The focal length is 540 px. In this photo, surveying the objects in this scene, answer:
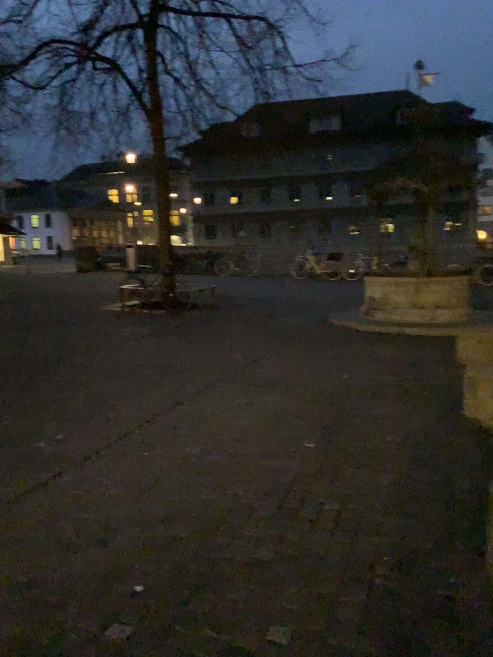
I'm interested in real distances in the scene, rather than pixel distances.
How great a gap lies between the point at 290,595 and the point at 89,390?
3.29 m

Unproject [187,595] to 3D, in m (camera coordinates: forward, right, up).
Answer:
(2.05, -0.22, -1.04)

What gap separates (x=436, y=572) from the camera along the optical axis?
2189mm

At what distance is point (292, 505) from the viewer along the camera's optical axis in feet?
9.09

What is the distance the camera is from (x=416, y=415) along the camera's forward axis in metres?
4.22

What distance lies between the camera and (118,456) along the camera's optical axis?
340 centimetres

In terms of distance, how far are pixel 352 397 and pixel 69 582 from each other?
3.09 meters

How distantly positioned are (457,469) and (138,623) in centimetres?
212

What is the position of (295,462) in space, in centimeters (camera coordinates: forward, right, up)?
(335, 31, -88)

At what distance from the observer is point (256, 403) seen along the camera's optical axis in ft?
15.1

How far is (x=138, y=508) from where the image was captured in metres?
2.73

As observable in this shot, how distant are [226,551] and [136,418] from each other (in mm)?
1995

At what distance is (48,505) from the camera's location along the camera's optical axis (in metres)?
2.75

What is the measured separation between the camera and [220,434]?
3863 millimetres

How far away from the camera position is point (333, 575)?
218cm

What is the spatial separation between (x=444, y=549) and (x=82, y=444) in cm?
234

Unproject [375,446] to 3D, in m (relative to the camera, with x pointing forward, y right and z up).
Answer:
(3.59, 0.86, -0.84)
